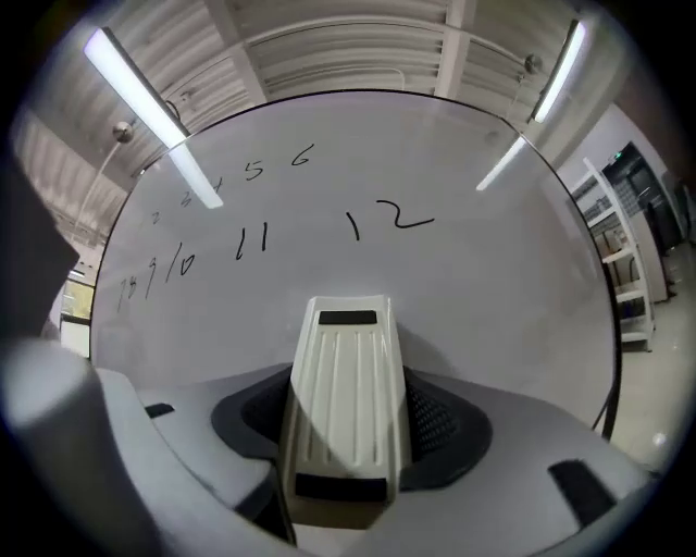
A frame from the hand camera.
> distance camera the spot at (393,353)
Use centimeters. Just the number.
8.2
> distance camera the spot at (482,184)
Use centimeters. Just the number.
15.0
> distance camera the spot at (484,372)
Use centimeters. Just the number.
9.3
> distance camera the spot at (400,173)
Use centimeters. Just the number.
14.6
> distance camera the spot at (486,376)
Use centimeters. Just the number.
9.3
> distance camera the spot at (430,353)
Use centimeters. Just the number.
9.7
